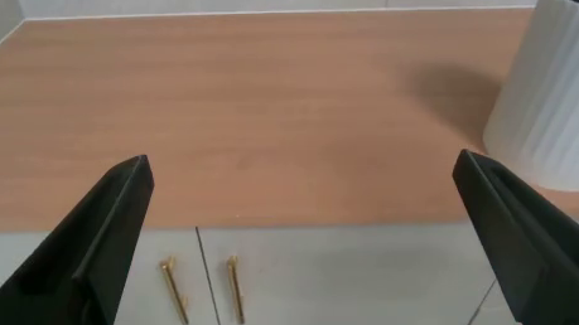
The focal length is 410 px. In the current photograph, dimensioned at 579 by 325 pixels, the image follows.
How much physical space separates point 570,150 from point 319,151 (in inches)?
10.81

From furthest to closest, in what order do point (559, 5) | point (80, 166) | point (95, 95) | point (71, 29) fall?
point (71, 29) → point (95, 95) → point (80, 166) → point (559, 5)

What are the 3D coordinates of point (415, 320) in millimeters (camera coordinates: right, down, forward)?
(200, 252, 650)

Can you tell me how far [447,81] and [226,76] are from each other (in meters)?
0.358

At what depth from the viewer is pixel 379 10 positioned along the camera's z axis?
93.1 centimetres

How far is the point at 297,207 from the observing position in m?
0.450

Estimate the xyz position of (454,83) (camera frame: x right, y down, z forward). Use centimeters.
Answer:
(26.2, -12.5, 67.5)

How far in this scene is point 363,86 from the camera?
0.664 m

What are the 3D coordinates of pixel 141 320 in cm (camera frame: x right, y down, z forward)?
(-23.1, 24.7, 62.0)

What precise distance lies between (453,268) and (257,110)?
1.135ft

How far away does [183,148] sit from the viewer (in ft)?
1.742

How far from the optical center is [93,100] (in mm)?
624

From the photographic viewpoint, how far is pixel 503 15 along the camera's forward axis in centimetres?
91.8

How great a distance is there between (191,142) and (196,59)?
9.89 inches

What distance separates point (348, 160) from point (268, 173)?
102mm

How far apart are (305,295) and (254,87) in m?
0.326

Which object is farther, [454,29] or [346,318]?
[454,29]

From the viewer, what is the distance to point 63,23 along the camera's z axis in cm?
87.1

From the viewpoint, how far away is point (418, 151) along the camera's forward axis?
20.92 inches

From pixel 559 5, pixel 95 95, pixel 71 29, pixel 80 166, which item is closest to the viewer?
pixel 559 5

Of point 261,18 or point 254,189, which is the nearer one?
point 254,189

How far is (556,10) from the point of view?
40.3 cm

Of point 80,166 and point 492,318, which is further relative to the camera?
point 492,318
